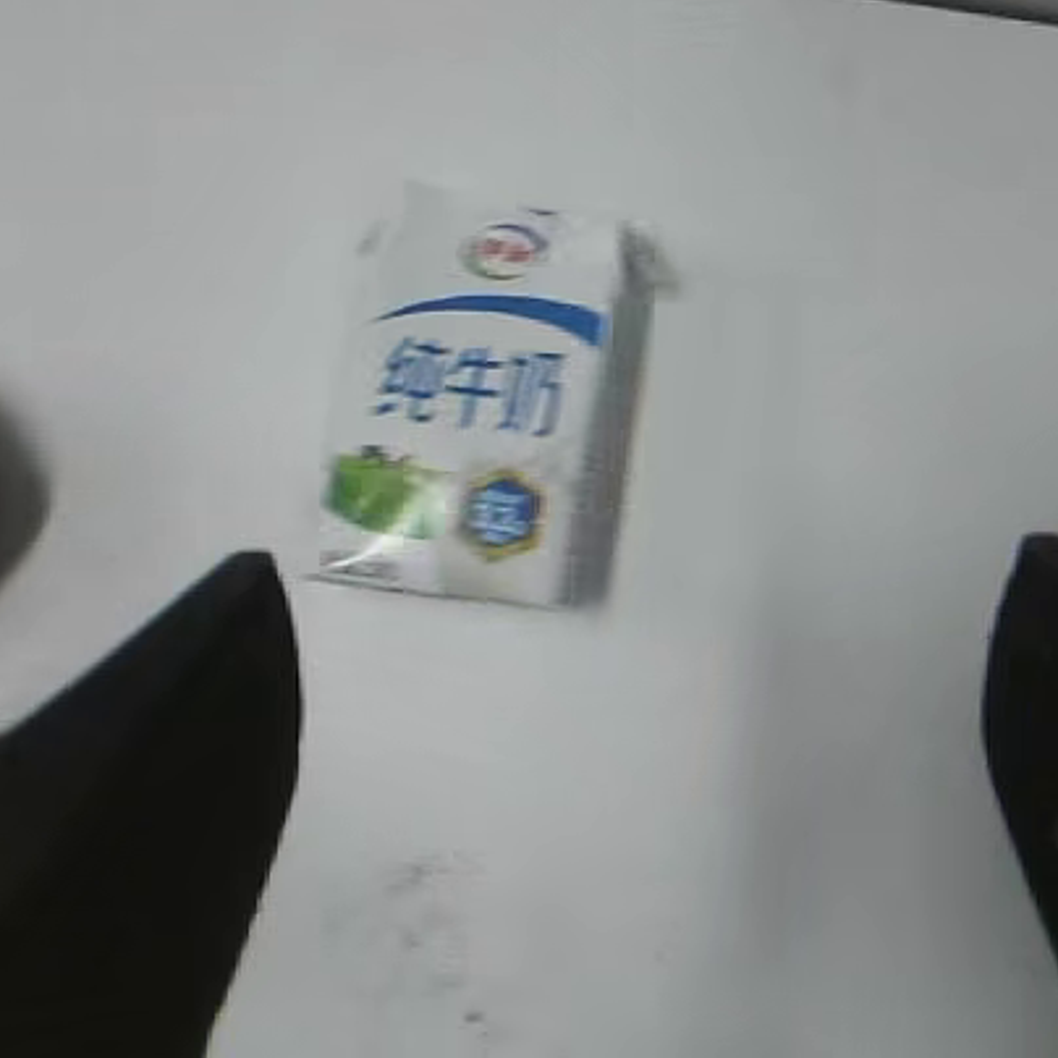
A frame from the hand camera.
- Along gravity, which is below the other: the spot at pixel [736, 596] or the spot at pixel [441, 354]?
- the spot at pixel [736, 596]
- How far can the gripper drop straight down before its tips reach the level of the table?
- 23.3 centimetres
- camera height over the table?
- 35.7 centimetres
